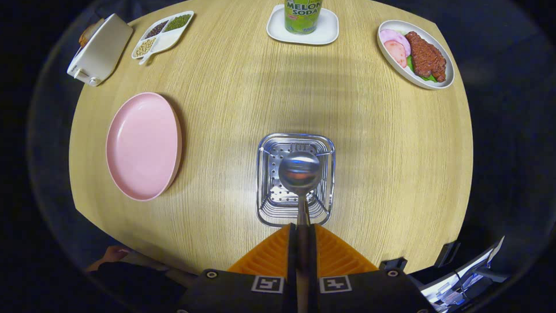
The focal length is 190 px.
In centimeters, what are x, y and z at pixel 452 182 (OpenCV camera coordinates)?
(34.3, 6.6, 25.4)

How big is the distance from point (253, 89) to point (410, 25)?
0.39 meters

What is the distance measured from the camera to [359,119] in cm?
27.3

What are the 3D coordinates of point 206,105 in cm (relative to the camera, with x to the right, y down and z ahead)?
(-12.2, -9.6, 29.3)

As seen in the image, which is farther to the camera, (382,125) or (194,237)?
(194,237)

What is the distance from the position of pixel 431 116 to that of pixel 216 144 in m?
0.39

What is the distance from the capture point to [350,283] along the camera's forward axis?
6.0 centimetres

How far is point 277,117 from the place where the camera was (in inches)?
11.15

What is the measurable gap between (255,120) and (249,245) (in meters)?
0.24

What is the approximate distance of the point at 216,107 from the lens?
0.29 metres

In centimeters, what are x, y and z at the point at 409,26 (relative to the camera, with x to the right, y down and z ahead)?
(27.7, -33.4, 24.1)

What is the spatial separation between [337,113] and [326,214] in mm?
180

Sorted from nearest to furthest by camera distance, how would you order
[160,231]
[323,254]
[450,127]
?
[323,254]
[450,127]
[160,231]

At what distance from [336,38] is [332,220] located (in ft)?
1.22

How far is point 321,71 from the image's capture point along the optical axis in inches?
10.97

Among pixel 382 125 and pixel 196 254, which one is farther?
pixel 196 254

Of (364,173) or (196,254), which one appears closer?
(364,173)

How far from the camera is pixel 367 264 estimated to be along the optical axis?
0.08 m

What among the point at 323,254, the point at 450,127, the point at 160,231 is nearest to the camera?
the point at 323,254

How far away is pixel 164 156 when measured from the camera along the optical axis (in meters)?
0.29

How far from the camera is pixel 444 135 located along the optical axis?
256mm

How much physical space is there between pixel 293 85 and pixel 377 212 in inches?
10.88

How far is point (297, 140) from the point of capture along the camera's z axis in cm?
27.1
